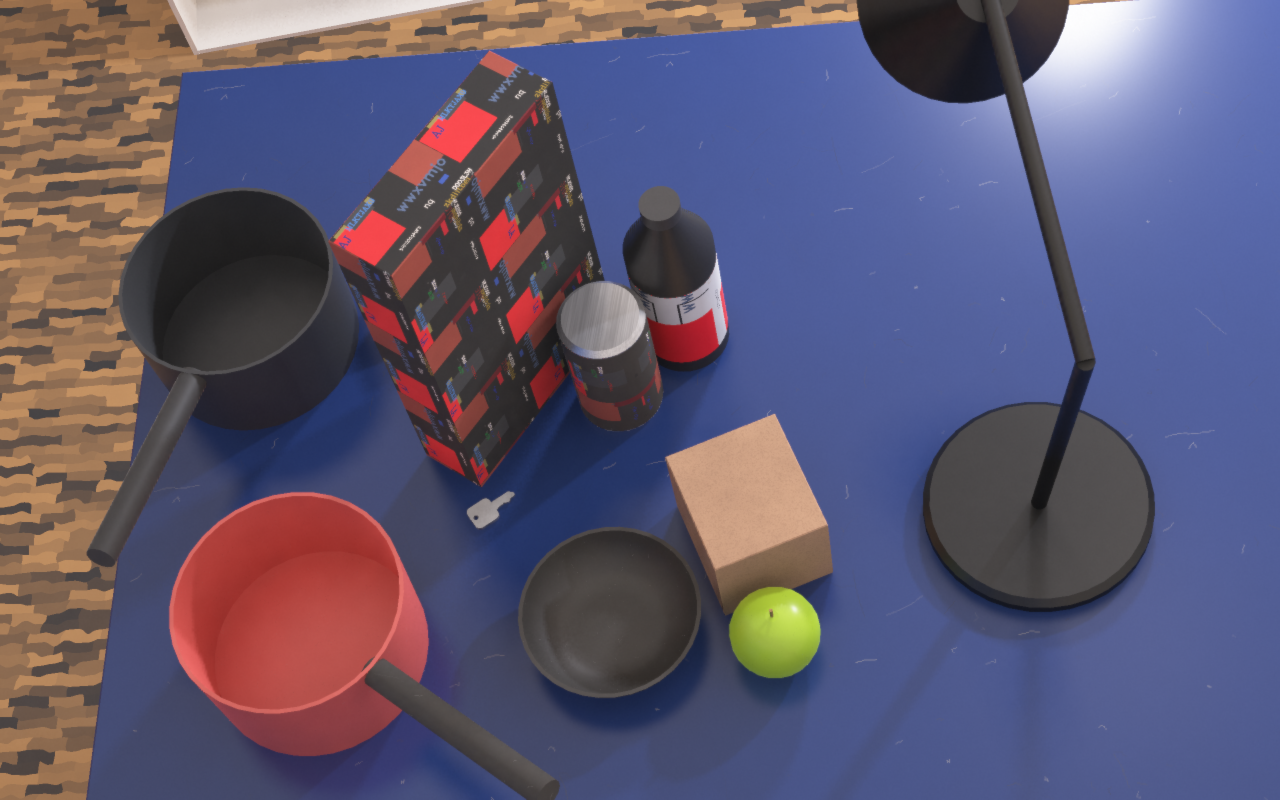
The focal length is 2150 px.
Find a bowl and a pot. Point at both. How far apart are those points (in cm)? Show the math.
Bowl: pixel (609, 612), depth ~ 158.5 cm
Pot: pixel (226, 315), depth ~ 175.4 cm
Gap in the image plane ~ 38.7 cm
Depth gap = 175.4 - 158.5 = 16.9 cm
Straight-line distance = sqrt(gap in the image plane**2 + depth gap**2) = sqrt(38.7**2 + 16.9**2) = 42.2 cm
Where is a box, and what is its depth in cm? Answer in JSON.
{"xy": [474, 265], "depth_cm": 147.3}
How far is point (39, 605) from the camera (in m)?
2.388
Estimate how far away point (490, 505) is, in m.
1.640
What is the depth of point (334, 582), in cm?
162.5
